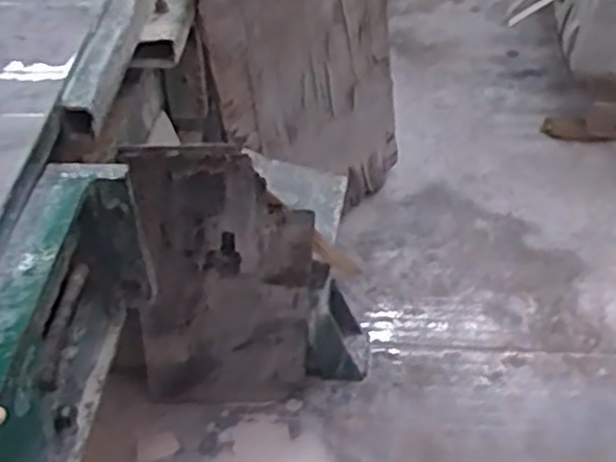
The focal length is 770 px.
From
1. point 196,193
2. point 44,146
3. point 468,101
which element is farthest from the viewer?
point 468,101

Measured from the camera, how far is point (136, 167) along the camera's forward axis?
111.9 centimetres

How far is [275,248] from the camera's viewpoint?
49.16 inches

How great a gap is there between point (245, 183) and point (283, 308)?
11.03 inches

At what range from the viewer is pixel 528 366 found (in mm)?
1579

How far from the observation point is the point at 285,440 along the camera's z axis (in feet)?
4.776

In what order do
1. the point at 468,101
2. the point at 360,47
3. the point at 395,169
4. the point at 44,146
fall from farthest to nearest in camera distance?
the point at 468,101 → the point at 395,169 → the point at 360,47 → the point at 44,146

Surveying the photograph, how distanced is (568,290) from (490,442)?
432 millimetres

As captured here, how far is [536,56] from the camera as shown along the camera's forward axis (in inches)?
93.13

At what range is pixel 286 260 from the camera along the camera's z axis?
1270 mm

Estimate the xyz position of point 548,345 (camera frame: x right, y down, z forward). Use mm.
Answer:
(510, 242, 1609)

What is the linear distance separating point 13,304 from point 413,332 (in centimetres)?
107.8

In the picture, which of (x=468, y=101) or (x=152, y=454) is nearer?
(x=152, y=454)

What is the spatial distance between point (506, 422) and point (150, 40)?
97.4 cm

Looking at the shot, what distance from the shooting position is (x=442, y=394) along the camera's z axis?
154.3 centimetres

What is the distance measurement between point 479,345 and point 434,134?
712 mm

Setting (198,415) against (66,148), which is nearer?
(66,148)

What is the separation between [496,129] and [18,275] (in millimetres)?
1602

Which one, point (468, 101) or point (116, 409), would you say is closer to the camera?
point (116, 409)

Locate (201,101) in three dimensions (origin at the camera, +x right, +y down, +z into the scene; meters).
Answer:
(-0.199, -0.243, 1.439)

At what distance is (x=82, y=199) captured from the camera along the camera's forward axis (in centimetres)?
88.8

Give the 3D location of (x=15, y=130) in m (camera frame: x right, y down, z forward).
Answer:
(-0.347, -0.119, 0.919)

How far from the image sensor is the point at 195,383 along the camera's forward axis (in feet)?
4.790
